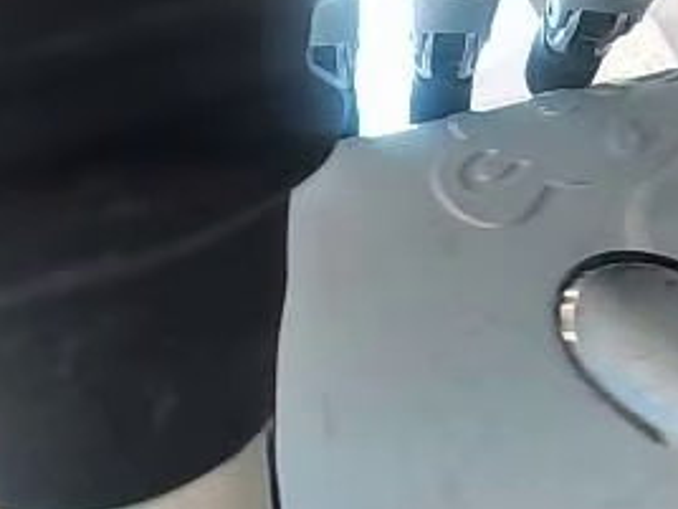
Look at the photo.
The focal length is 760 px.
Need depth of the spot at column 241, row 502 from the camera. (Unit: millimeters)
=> 76 mm.
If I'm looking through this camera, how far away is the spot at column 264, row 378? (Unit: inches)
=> 3 in.
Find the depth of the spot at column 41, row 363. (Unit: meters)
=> 0.06 m.
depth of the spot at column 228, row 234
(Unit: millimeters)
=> 65 mm.
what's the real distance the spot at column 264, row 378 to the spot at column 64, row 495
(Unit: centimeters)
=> 2 cm.
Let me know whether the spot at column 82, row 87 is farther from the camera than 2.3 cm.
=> Yes.
